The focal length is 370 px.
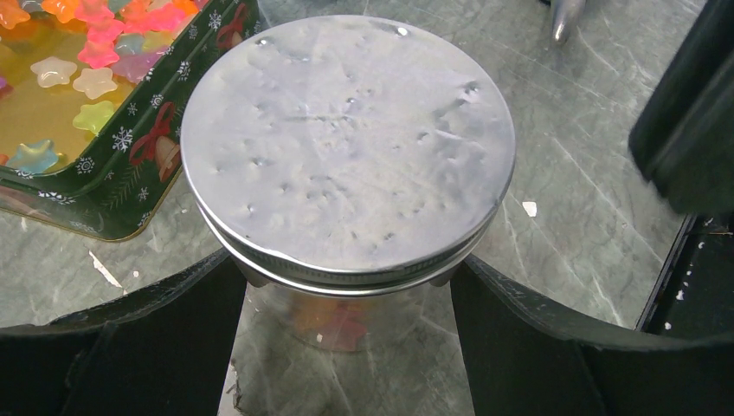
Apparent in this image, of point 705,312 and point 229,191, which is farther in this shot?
point 705,312

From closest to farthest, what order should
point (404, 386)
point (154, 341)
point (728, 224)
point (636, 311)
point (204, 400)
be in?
1. point (154, 341)
2. point (204, 400)
3. point (404, 386)
4. point (636, 311)
5. point (728, 224)

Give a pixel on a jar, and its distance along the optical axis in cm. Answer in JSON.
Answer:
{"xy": [346, 314], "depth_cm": 10.1}

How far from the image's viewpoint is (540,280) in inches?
7.40

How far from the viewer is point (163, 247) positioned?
0.581 ft

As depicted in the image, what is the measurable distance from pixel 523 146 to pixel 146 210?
212mm

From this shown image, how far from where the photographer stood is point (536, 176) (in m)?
0.219

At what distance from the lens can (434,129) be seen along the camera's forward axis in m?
0.092

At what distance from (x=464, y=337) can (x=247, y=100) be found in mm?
101

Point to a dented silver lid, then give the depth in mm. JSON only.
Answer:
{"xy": [346, 147], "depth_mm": 89}

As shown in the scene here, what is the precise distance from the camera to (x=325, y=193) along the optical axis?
8.3cm

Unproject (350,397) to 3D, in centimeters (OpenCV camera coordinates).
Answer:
(-0.7, 7.7, 15.4)

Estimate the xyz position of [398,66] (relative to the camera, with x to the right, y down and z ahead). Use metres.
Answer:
(0.009, -0.039, 0.102)

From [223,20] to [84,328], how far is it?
0.179 m

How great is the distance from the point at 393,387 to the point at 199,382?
0.084m

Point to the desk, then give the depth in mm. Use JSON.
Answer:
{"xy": [589, 173], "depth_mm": 224}

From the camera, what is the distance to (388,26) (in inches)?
4.33

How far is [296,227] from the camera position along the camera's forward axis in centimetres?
7.8

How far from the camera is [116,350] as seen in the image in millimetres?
68

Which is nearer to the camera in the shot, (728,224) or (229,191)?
(229,191)
